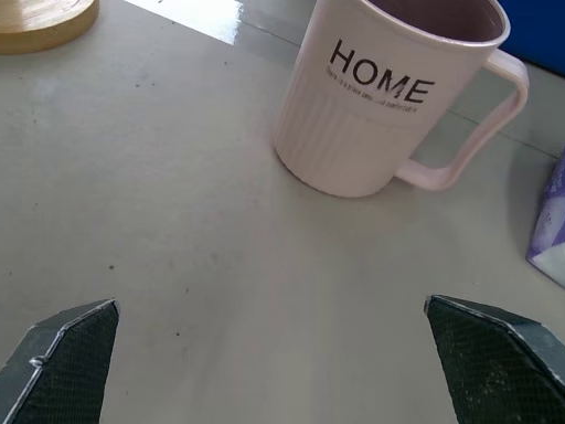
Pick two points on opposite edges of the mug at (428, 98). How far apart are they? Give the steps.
Actual size: about 10.5 cm
Opposite edges: (285, 98), (525, 98)
Apparent size = 525 - 285 = 240 px
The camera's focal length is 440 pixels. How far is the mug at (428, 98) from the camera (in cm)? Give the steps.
Distance = focal length * actual size / apparent size = 440 * 10.5 / 240 = 19.2 cm
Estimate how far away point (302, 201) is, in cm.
22.0
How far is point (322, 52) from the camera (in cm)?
18.1
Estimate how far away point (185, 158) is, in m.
0.22
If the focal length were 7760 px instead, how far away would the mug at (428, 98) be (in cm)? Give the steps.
Distance = focal length * actual size / apparent size = 7760 * 10.5 / 240 = 339.5 cm
